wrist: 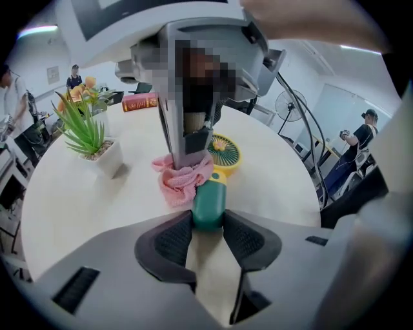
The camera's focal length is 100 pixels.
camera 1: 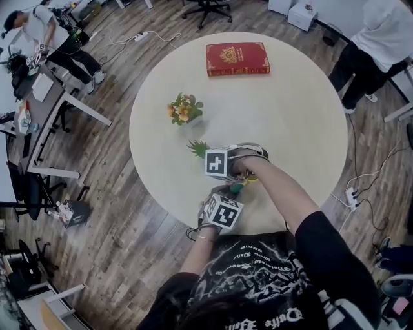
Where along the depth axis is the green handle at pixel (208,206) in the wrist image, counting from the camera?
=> ~8.1 cm
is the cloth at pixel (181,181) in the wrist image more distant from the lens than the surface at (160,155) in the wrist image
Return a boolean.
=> False
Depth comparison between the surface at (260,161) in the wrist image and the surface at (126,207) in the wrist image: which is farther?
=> The surface at (260,161) in the wrist image
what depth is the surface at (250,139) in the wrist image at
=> ~29.8 cm
